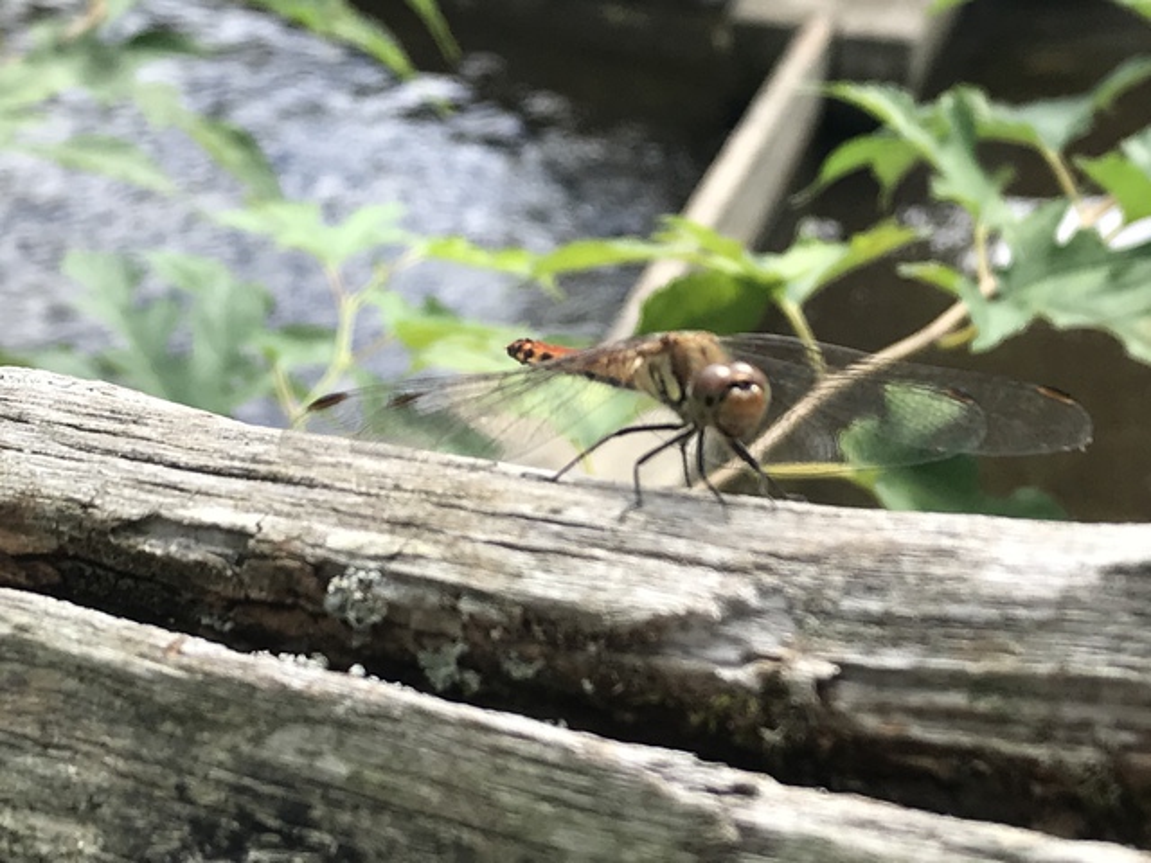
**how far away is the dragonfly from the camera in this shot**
0.122 metres

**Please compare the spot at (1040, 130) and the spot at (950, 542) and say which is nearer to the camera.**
The spot at (950, 542)

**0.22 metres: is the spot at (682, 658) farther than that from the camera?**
No

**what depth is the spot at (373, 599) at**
0.108 metres

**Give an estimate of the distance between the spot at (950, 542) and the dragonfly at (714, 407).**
0.024 metres

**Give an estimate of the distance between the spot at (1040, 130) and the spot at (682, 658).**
0.090 metres

